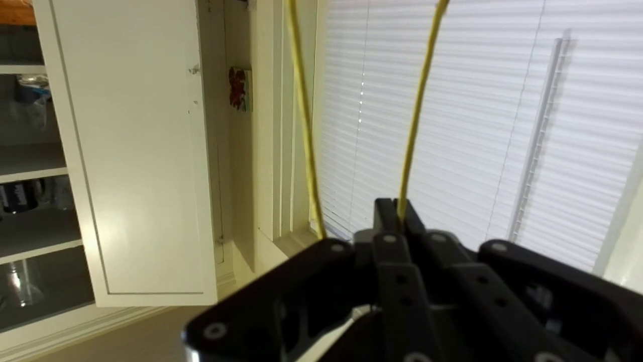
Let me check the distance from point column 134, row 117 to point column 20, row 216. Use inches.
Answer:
22.0 inches.
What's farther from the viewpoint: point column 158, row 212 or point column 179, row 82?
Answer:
Point column 158, row 212.
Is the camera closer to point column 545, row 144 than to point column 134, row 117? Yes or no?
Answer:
Yes.
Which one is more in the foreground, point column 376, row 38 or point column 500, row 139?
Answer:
Point column 500, row 139.
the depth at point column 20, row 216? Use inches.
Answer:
47.2 inches.
